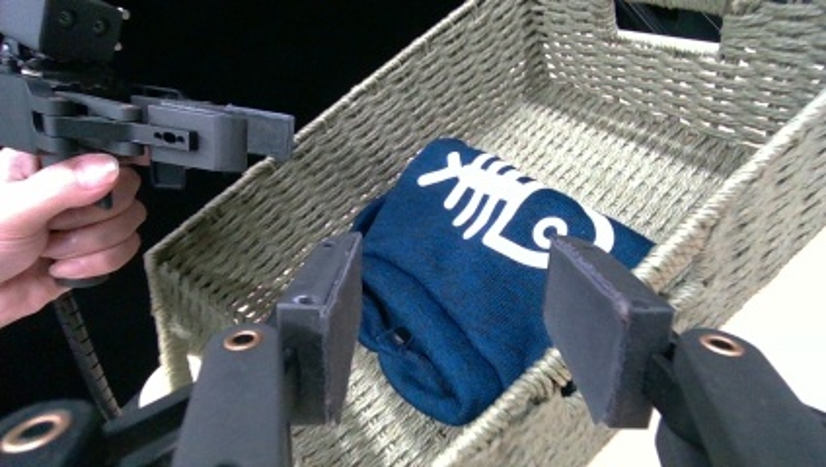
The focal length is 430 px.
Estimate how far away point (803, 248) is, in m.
0.248
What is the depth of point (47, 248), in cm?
22.6
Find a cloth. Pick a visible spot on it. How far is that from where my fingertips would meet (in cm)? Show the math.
Where the fingertips would meet: pixel (445, 257), depth ≈ 11.2 cm
Cloth: pixel (460, 228), depth ≈ 29.4 cm
Ahead = object depth - fingertip depth = 29.4 - 11.2 = 18.2 cm
Right of the fingertips ≈ 2.5 cm
Down from the fingertips ≈ -1.0 cm
Total distance = √(ahead² + right² + down²) = √(18.2² + 2.5² + (-1.0)²) = 18.4 cm
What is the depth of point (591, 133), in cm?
36.3
